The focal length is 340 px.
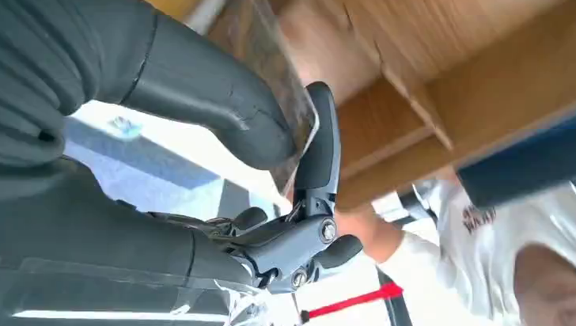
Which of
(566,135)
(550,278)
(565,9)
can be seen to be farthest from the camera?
(550,278)

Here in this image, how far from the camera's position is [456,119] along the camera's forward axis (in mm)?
239

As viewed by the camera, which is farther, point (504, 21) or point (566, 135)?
point (566, 135)

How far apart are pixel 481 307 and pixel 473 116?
64.8cm

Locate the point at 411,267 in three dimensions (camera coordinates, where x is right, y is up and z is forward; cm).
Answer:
(26.1, -22.1, 71.3)

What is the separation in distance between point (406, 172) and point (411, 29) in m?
0.098

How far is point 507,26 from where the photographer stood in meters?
0.222

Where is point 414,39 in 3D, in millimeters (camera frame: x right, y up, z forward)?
(87, 84, 228)

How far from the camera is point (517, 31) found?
0.224 metres

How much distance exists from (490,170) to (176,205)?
1777 millimetres

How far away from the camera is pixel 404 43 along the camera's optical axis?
0.757 feet

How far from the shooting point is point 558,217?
2.117 feet

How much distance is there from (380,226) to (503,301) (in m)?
0.323

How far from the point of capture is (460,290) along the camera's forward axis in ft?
2.379

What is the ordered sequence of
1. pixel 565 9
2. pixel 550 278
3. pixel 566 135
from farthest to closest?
pixel 550 278 > pixel 566 135 > pixel 565 9

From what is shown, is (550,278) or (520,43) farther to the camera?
(550,278)

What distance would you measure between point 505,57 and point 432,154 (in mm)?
85

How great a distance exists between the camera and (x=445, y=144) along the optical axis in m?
0.233

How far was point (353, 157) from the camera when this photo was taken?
0.239m

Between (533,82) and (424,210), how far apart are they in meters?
0.848

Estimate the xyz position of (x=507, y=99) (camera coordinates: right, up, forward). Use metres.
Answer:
(0.150, 0.043, 0.225)

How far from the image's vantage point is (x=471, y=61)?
240 mm
